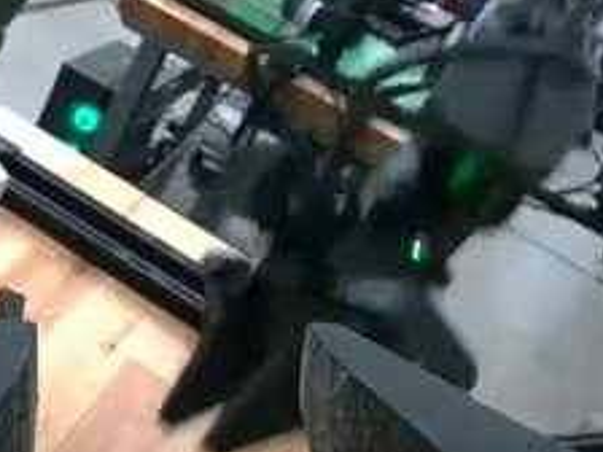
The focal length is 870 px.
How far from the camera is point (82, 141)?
2.206 metres

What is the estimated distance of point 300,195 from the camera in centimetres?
40.1

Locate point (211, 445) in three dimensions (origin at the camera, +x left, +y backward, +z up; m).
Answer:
(0.040, -0.388, -0.097)

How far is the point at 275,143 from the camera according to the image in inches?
16.04

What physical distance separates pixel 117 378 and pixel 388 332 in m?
0.330

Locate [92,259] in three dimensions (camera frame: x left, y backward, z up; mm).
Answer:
(182, -747, -30)

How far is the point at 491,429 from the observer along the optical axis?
8.2 centimetres

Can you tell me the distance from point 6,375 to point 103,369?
56.8 cm

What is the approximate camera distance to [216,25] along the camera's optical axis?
176.1 centimetres

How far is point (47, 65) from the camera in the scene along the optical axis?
356.2cm

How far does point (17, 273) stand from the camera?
67.2 cm

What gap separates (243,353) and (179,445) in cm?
19.9

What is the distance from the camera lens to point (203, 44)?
1.693 meters

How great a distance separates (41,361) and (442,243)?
1.015ft

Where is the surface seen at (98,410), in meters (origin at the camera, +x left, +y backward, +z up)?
(0.139, -0.590, -0.128)

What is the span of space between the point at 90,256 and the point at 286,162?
39.6cm

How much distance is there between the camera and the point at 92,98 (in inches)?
86.81
